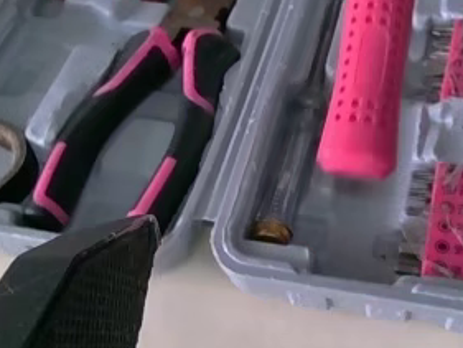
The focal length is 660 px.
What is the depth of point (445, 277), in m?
0.21
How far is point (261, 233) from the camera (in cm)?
22.2
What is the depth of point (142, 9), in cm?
29.2
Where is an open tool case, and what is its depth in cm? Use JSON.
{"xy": [371, 296], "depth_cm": 20.1}
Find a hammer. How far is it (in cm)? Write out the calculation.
Pixel: (371, 23)
Edge pixels: (342, 19), (411, 28)
Apparent span = √((411 − 342)² + (28 − 19)²) = 70 px
Real span ≈ 2.2 cm
Distance from the camera = focal length × real span / apparent span = 660 × 2.2 / 70 = 20.7 cm
